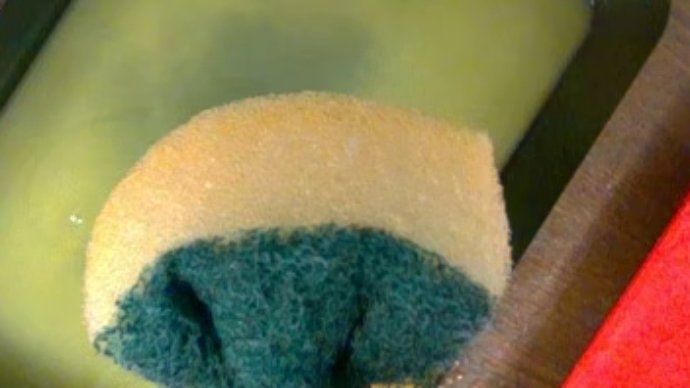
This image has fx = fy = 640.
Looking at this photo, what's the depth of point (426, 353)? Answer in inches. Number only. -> 3.3
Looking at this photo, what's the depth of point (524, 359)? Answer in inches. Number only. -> 10.8
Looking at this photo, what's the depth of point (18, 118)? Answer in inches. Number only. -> 8.7
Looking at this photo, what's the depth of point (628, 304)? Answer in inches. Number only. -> 10.9
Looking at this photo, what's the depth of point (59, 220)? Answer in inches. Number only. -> 9.0
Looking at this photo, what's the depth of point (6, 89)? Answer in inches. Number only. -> 8.4
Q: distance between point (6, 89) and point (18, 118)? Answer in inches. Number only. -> 0.5
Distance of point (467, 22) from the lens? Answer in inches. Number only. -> 9.8
